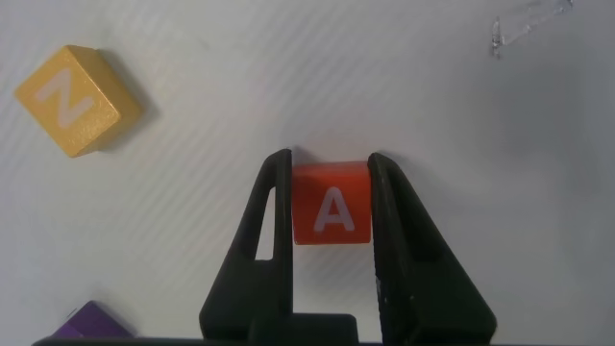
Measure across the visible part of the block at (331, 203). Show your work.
Actual span ≈ 3.2 cm
Edges: (330, 162), (332, 243)
Span in pixels = sqrt((332 - 330)^2 + (243 - 162)^2) = 81 px
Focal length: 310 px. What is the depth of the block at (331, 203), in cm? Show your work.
Distance = focal length * actual span / span in pixels = 310 * 3.2 / 81 = 12.2 cm
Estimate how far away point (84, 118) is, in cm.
11.2
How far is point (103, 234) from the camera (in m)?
0.143
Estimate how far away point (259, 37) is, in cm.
11.7
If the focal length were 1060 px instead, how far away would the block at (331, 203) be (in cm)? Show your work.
Distance = focal length * actual span / span in pixels = 1060 * 3.2 / 81 = 41.9 cm
